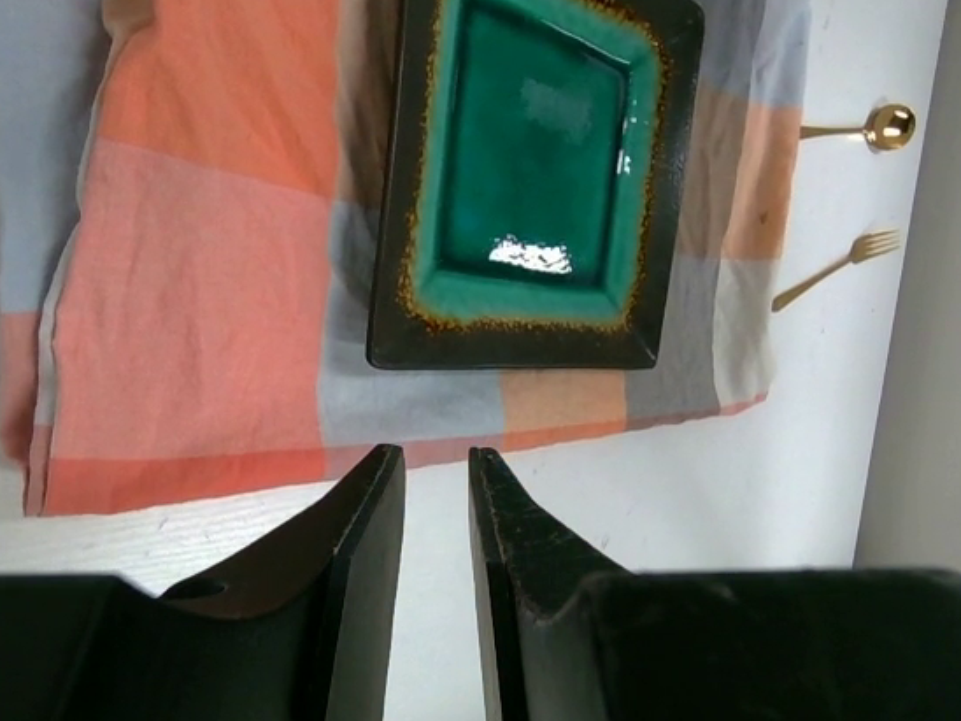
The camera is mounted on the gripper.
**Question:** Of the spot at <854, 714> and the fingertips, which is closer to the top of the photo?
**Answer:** The fingertips are nearer the top of the photo than the spot at <854, 714>.

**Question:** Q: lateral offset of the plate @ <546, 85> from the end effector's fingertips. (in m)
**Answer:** From here, 0.049 m to the right.

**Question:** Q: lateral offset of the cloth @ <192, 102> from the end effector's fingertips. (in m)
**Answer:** From here, 0.083 m to the left.

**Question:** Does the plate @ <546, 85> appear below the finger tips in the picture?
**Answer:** No.

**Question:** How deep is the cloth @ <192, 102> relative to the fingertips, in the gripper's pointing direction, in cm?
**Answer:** Roughly 13.5 cm.

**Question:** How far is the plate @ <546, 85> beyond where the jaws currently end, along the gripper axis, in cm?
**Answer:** I'd say 24.1 cm.

